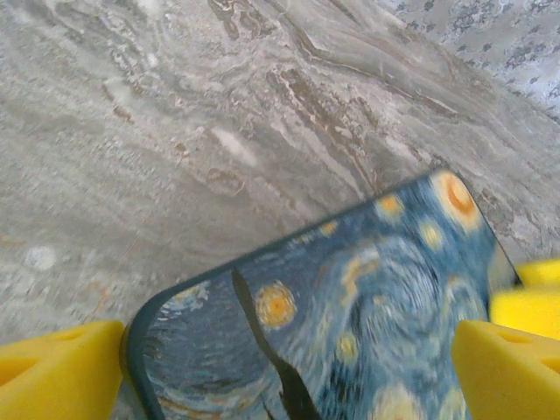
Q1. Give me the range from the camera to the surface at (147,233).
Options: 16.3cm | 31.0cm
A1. 16.3cm

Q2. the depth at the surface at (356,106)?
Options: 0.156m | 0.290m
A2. 0.290m

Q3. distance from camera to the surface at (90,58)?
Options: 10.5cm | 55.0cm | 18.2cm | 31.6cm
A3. 18.2cm

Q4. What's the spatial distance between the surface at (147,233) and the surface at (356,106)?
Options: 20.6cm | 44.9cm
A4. 20.6cm

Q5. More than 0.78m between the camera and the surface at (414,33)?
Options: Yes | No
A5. No

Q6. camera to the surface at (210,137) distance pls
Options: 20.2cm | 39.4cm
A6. 20.2cm

